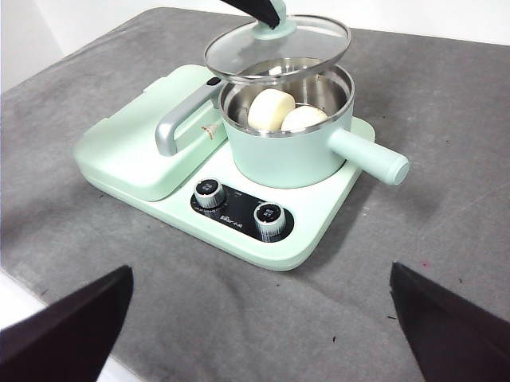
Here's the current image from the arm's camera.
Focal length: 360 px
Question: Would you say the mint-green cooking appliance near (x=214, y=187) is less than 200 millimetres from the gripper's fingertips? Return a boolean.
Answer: false

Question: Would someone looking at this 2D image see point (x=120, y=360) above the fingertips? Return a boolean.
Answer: false

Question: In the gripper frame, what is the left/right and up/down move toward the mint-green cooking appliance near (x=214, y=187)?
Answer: left 54 millimetres, down 76 millimetres

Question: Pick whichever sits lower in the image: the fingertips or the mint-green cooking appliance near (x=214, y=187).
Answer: the fingertips

